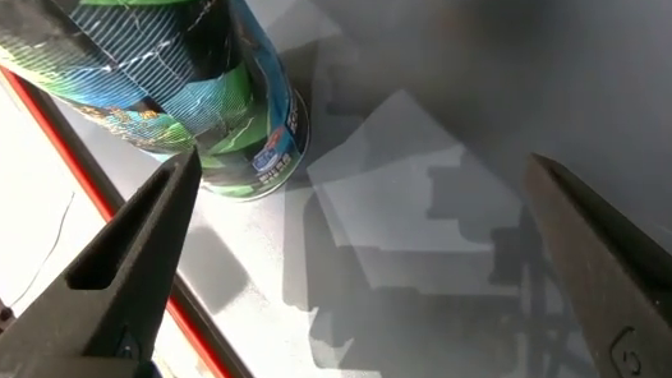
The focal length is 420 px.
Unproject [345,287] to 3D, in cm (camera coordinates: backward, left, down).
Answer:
(-19.7, -0.4, 4.7)

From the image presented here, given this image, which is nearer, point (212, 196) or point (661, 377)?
point (661, 377)

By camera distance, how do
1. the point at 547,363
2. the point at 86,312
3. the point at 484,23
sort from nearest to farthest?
the point at 86,312 < the point at 547,363 < the point at 484,23

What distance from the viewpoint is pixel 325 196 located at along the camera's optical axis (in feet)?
0.681

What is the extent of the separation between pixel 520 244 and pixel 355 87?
11.4 cm

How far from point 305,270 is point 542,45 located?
0.559ft

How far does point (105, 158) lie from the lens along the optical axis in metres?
0.211

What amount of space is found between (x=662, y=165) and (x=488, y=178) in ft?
0.272

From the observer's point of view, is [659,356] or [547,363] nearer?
[659,356]

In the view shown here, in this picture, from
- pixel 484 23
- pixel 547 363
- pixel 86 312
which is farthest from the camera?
pixel 484 23

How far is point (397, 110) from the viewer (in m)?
0.216

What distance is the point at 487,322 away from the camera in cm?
18.9

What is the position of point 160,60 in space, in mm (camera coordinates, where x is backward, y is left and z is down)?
(-92, 40, -29)

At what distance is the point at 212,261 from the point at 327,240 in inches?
2.26

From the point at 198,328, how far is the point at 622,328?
17.0 cm

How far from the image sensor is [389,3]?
23.1 centimetres

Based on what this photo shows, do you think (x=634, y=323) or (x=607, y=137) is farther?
(x=607, y=137)

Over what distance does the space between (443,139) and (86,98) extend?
162 millimetres

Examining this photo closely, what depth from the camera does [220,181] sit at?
16.6cm

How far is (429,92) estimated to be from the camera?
0.217 metres

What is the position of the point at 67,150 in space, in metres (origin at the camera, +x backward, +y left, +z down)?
(-0.213, 0.140, -0.020)

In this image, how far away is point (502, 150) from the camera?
20.6cm

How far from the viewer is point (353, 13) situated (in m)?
0.231
